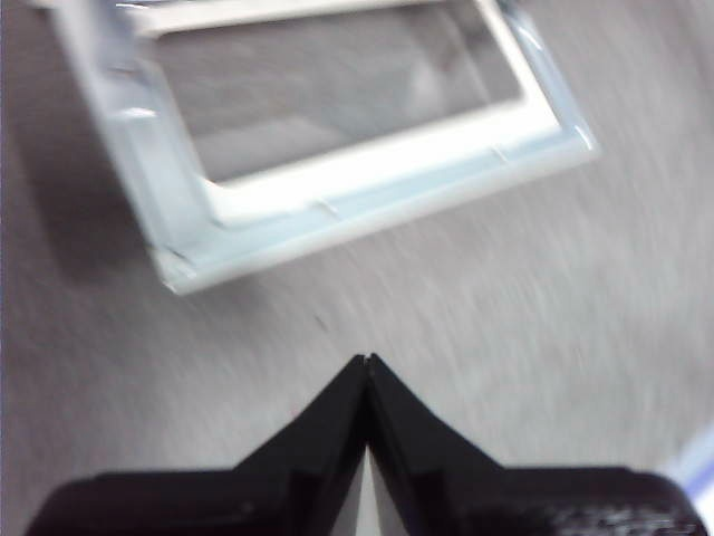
[request] Which of the lowered door at (368, 201) and pixel (683, 399) is at the front, depth-wise? Use a full sentence.
[reply] Between the lowered door at (368, 201) and pixel (683, 399), the one closer to the camera is the lowered door at (368, 201).
[request] Which of pixel (23, 407) and pixel (350, 278) is at the front, depth-wise? Use a full sentence.
[reply] Between pixel (23, 407) and pixel (350, 278), the one closer to the camera is pixel (23, 407).
[request] Which of pixel (411, 26) and pixel (190, 164) is at the front, depth-wise? Use a full sentence.
[reply] Between pixel (411, 26) and pixel (190, 164), the one closer to the camera is pixel (190, 164).
[request] Looking at this photo, what's the depth of pixel (200, 198) (cm)? Use a full sentence.
[reply] The distance from the camera to pixel (200, 198) is 28.0 centimetres.
[request] Tell me how far into the scene pixel (222, 422) sits, measured from the camera. Give it in cm. Use a full sentence.
[reply] The range from the camera to pixel (222, 422) is 25.7 centimetres.
